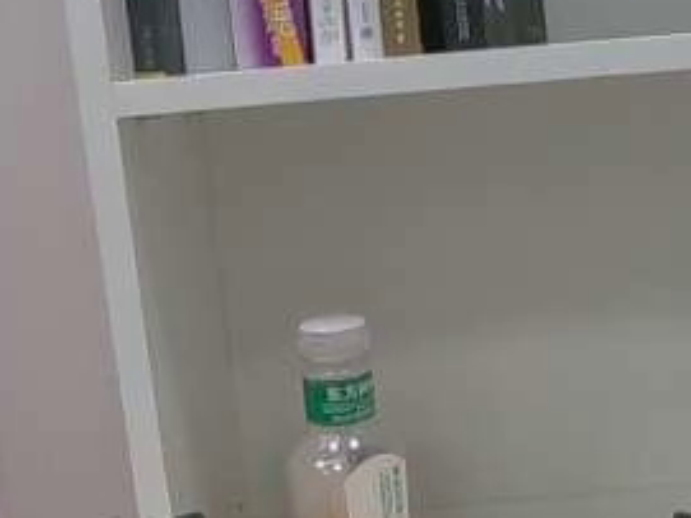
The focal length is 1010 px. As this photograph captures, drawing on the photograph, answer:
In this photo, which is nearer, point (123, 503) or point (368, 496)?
point (368, 496)

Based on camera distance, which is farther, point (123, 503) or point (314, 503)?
point (123, 503)

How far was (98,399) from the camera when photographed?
80.1 centimetres

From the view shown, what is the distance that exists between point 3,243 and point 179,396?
0.857 feet

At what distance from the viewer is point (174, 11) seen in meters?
0.585

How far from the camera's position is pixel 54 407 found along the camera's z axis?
804 mm

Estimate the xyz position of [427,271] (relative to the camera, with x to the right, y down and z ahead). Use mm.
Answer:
(63, 10, 769)

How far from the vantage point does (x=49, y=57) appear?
2.490 ft

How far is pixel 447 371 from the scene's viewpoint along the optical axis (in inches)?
30.75

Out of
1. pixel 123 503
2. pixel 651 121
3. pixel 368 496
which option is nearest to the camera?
pixel 368 496

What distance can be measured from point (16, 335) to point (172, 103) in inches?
13.98

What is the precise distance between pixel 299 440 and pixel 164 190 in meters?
0.267

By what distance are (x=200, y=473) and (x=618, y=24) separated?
1.423 ft

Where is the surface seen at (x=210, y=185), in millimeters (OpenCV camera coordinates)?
(-101, -55, 762)

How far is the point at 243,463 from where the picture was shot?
0.794 m

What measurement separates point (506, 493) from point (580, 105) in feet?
1.012

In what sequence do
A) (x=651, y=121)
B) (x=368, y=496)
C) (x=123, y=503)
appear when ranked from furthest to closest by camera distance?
(x=123, y=503) > (x=651, y=121) > (x=368, y=496)

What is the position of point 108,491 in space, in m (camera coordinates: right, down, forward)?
(-0.191, 0.188, 0.814)

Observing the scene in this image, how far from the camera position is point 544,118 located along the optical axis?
0.748 metres

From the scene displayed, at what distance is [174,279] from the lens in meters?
0.617

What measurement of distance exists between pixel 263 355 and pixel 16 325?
0.195m

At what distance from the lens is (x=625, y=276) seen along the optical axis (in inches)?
30.09

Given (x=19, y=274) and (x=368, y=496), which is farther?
(x=19, y=274)
